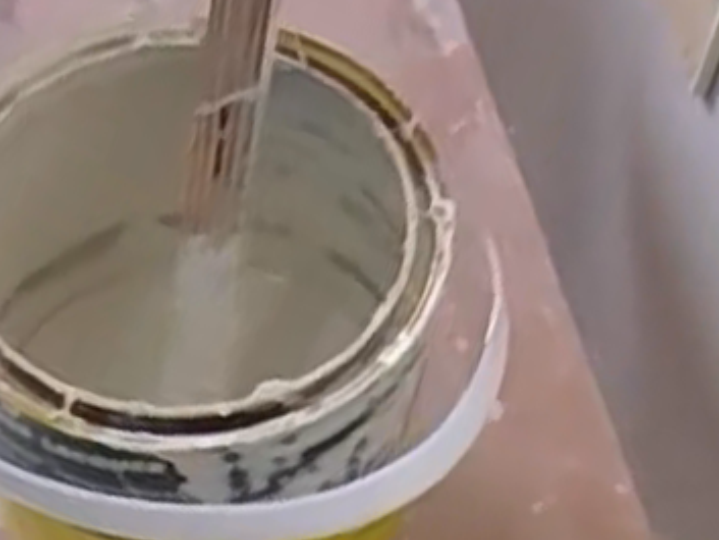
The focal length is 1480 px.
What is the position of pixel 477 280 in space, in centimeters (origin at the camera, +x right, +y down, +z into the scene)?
(5.1, 0.5, 65.2)

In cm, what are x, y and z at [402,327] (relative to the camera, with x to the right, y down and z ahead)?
(1.2, 1.7, 43.5)

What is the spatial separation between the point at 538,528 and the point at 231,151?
8.95 inches

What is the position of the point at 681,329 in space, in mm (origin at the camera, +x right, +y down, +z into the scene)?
(221, 41, 1030)

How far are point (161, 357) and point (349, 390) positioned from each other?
124 millimetres

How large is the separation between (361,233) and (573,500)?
161 mm

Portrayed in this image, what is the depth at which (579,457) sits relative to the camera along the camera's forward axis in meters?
0.65

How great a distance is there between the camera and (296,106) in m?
0.53

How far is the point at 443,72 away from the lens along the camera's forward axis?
2.557 ft

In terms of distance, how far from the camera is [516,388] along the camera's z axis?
67.6 cm

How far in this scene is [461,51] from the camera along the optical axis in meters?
0.78

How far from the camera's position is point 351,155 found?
0.53 meters

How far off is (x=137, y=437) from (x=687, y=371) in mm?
693

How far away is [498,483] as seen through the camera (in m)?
0.63

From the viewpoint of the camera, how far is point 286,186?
0.57m

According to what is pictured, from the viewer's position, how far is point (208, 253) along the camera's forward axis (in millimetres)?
500
